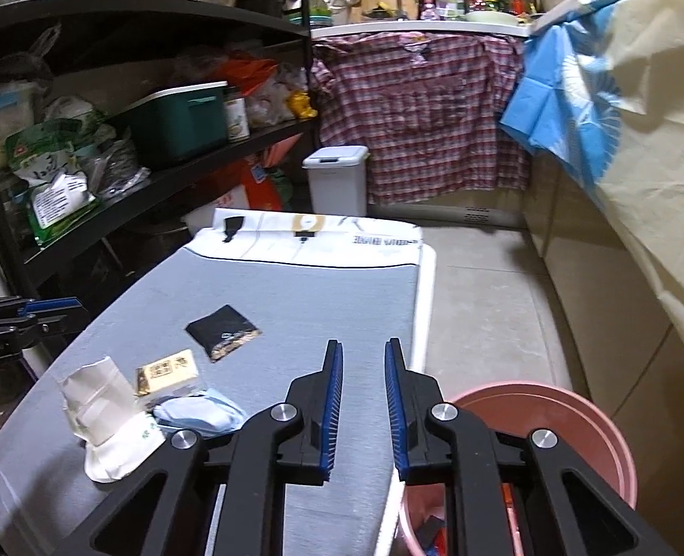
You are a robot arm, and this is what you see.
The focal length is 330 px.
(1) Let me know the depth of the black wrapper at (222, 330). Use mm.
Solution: around 387 mm
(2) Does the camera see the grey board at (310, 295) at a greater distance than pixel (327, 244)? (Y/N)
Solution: N
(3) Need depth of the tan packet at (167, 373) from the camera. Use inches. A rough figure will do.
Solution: around 12 in
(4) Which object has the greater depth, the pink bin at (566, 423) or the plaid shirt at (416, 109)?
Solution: the plaid shirt
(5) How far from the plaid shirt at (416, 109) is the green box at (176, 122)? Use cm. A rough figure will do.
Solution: around 83 cm
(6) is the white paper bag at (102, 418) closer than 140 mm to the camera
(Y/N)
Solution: N
